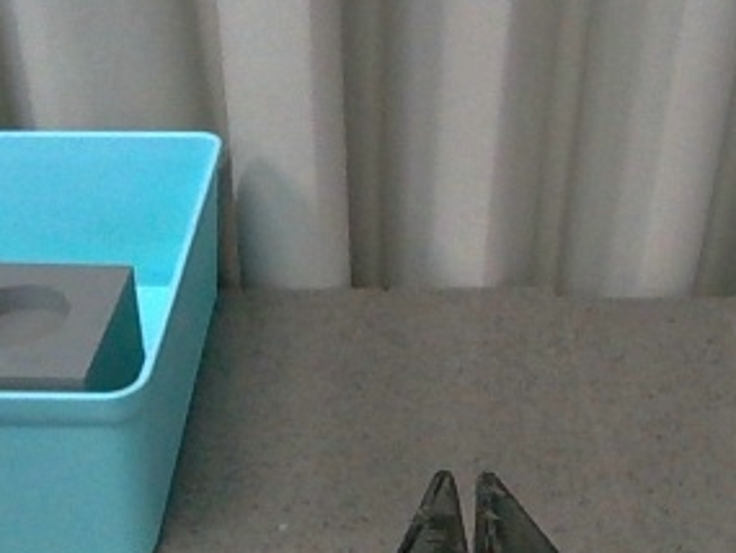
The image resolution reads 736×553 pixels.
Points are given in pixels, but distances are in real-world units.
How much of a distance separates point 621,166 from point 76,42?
0.325m

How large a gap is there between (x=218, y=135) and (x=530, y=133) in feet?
0.616

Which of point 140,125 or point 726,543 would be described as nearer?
point 726,543

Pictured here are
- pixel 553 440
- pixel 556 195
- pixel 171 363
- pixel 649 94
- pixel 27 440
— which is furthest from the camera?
pixel 556 195

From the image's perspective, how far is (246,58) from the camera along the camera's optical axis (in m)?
0.567

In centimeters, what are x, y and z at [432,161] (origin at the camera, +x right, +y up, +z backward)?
(3.9, 6.9, -62.0)

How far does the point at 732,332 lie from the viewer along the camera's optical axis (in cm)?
59.8

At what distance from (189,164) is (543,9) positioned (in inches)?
8.56

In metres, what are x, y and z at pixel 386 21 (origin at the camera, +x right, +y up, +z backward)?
(0.010, 0.145, -0.585)

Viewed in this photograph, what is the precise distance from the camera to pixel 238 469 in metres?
0.492

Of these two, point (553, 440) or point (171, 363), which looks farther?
point (553, 440)

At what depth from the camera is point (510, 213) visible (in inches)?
24.71

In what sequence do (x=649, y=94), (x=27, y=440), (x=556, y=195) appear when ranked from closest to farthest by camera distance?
(x=27, y=440) < (x=649, y=94) < (x=556, y=195)

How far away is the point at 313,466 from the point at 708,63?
1.000ft

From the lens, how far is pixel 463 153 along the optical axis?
0.605 meters

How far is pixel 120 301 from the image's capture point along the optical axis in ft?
1.552

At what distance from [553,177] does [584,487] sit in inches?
8.65

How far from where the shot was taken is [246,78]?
0.574m

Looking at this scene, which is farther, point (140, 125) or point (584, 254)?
point (584, 254)

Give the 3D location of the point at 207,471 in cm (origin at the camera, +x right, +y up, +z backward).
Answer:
(-7.6, -9.3, -49.0)

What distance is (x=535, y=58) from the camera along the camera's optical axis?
58.4 cm

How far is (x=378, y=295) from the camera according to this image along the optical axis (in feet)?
2.052

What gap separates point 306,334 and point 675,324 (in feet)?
0.709
